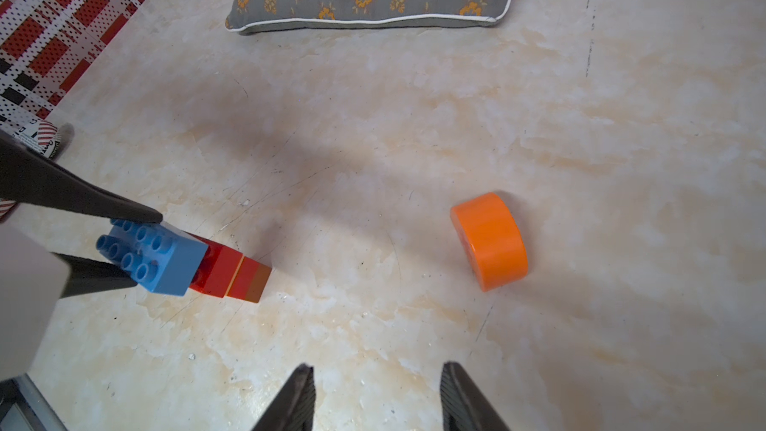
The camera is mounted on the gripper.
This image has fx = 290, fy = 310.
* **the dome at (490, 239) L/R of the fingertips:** right
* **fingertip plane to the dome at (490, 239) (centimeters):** 10.6
